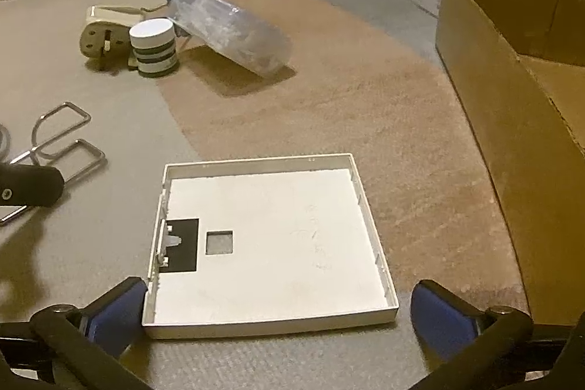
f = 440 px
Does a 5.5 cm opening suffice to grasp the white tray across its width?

No.

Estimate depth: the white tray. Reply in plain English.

The range from the camera to the white tray is 14.8 cm.

